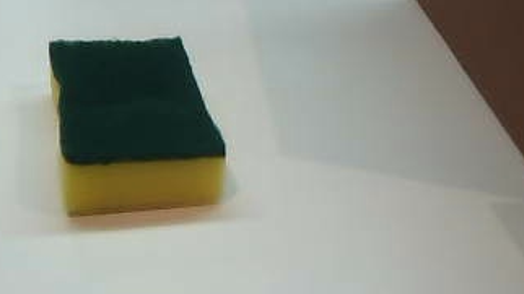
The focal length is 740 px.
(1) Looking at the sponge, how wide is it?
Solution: about 6.6 cm
